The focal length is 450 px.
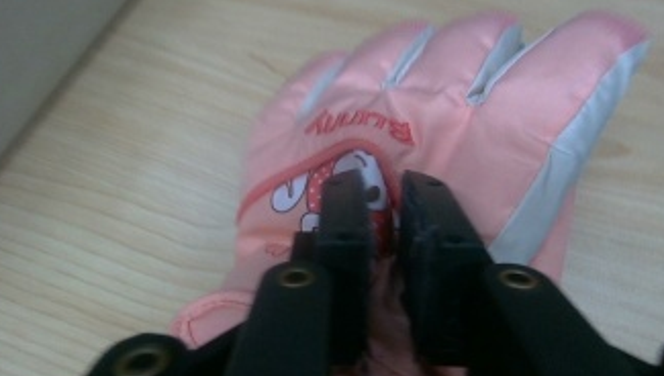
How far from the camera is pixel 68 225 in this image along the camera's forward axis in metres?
0.196

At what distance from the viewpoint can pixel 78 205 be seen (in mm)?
200

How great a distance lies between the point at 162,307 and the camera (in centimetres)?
17.6

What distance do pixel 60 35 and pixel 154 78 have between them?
0.155ft

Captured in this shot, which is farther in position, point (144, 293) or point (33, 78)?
point (33, 78)

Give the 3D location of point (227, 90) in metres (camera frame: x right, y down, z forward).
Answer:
(-0.053, -0.050, 0.228)

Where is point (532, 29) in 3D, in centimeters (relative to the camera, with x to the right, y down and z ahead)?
(10.8, -8.6, 23.9)

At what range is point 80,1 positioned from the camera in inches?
8.87

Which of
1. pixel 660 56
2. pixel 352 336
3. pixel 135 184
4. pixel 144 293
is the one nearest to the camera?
pixel 352 336

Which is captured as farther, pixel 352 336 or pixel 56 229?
pixel 56 229

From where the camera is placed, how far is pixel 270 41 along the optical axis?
0.244 metres

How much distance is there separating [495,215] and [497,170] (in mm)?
13

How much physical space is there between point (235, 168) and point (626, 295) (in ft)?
0.557

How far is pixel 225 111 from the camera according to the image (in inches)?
8.75

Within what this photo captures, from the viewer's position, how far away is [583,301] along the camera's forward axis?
169 mm

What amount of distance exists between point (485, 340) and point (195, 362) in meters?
0.044

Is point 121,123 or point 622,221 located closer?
point 622,221

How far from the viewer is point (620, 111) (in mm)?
210

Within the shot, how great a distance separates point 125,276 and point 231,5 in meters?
0.164

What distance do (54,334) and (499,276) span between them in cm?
17.5

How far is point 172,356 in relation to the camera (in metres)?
0.058

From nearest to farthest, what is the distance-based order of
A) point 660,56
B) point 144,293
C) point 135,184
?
point 144,293 → point 135,184 → point 660,56

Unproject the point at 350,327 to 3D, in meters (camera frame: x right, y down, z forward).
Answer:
(0.003, 0.025, 0.080)
